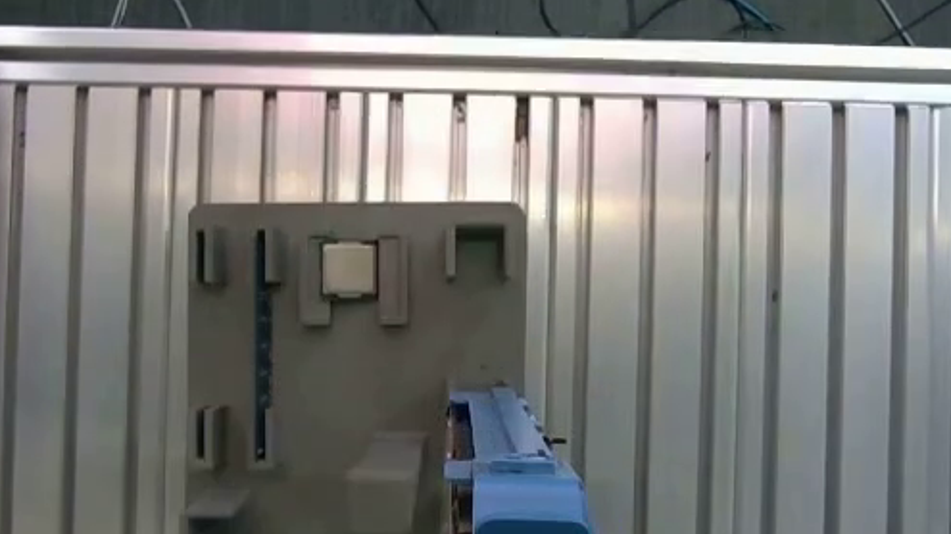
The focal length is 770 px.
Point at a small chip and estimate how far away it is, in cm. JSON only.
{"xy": [346, 267], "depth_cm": 46.1}
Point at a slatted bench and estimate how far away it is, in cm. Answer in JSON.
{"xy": [811, 356], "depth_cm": 47.7}
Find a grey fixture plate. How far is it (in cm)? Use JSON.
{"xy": [294, 394], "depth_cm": 46.9}
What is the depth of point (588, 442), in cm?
47.6
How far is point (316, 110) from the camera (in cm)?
48.2
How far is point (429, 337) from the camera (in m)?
0.468
